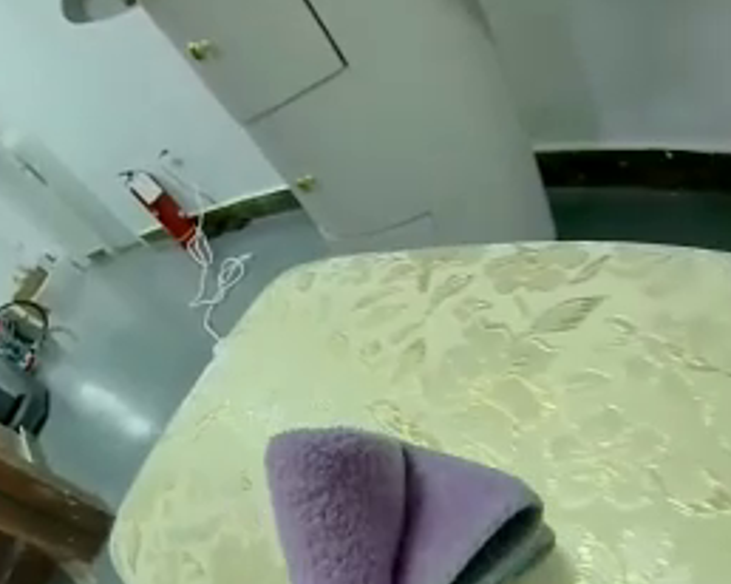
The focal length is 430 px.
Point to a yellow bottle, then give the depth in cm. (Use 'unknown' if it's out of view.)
unknown
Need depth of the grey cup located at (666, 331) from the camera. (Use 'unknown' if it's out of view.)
unknown
Where in the image can you see any cloth? (Use 'unknown' if it's out of view.)
(364, 548)
